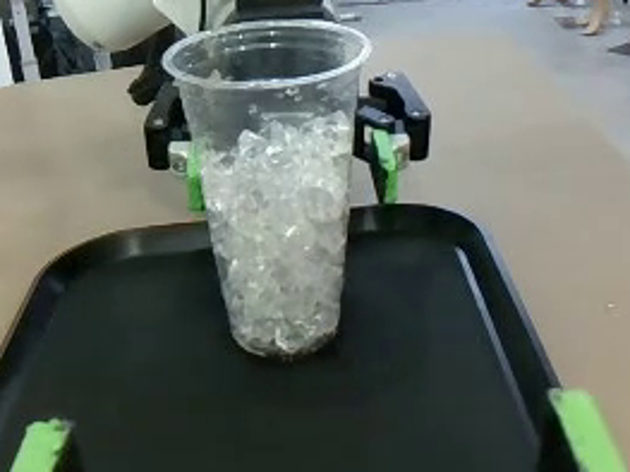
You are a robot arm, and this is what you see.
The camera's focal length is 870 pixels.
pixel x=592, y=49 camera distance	378.4 cm.
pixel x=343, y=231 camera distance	40.5 cm.
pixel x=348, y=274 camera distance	47.5 cm.
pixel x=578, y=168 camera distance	55.9 cm.
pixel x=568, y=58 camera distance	369.4 cm.
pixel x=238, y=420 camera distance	37.1 cm.
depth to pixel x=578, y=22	416.6 cm.
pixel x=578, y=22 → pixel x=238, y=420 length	418.7 cm.
